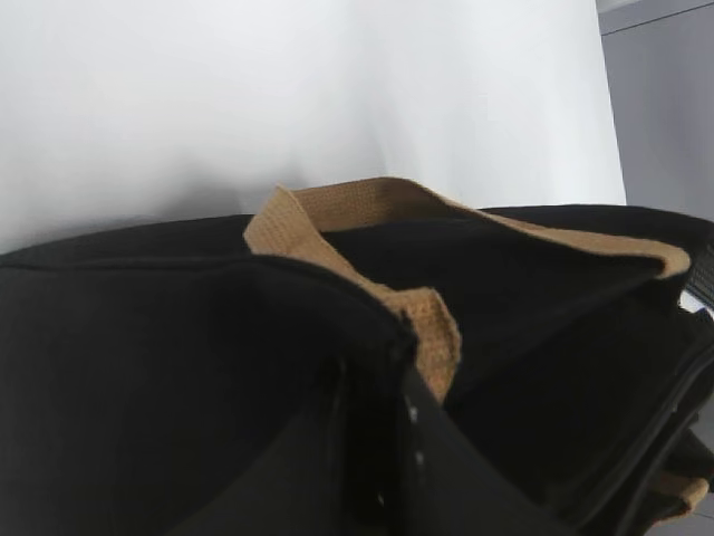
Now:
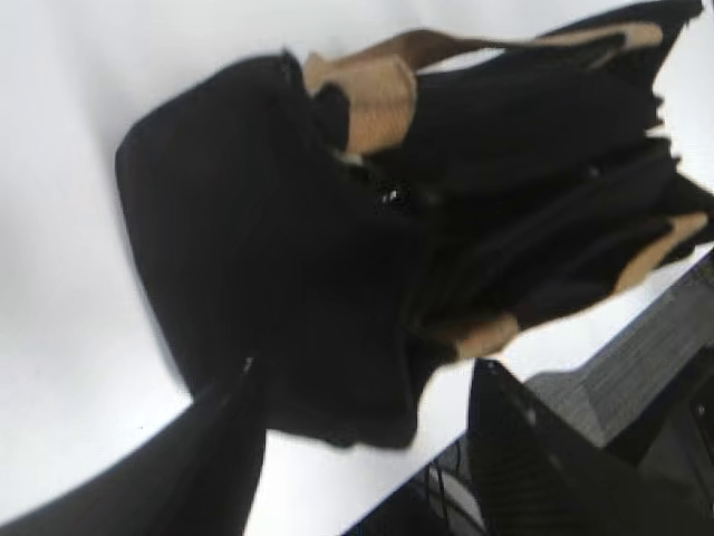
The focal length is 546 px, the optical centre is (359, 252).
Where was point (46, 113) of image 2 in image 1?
out of view
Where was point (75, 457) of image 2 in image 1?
out of view
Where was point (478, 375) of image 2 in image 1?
on the gripper
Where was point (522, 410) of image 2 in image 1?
on the gripper
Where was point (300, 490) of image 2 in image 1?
out of view
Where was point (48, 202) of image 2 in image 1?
out of view
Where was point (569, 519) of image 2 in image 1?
on the gripper
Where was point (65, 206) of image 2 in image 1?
out of view
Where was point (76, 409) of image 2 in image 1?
out of view
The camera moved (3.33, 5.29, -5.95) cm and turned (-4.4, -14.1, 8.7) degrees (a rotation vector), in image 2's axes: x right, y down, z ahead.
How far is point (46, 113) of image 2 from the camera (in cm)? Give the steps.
Same point in image 1: out of view, so can't triangulate
Depth: about 28.0 cm
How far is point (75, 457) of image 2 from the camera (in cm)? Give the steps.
Same point in image 1: out of view, so can't triangulate
Depth: about 28.3 cm
